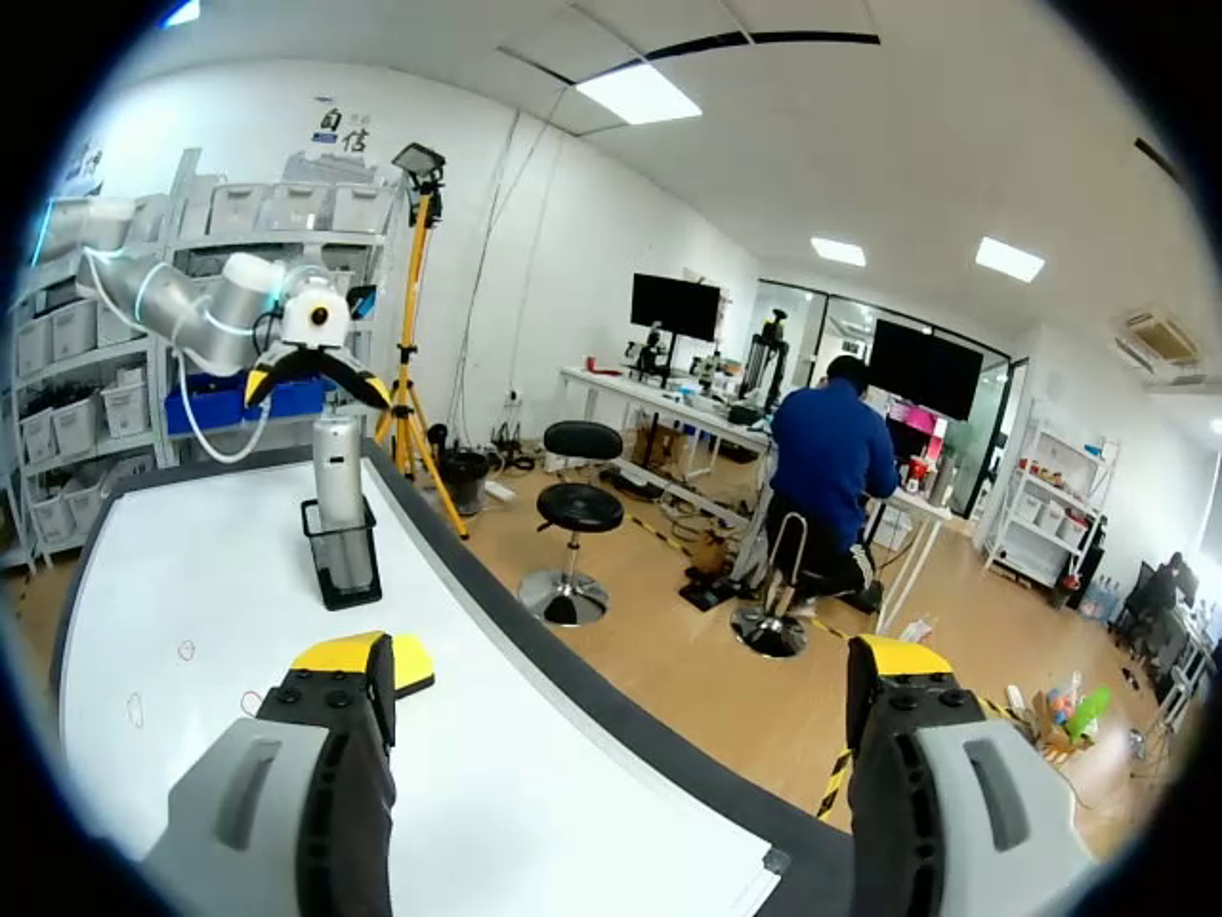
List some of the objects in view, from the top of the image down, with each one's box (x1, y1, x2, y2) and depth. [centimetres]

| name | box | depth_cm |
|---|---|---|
| white storage bin | [332, 183, 393, 233] | 127.1 |
| yellow tripod | [374, 191, 468, 541] | 178.0 |
| black monitor | [630, 273, 720, 342] | 236.5 |
| black monitor | [869, 321, 983, 420] | 144.7 |
| blue storage bin | [244, 376, 325, 420] | 132.7 |
| black stool | [517, 420, 624, 627] | 159.5 |

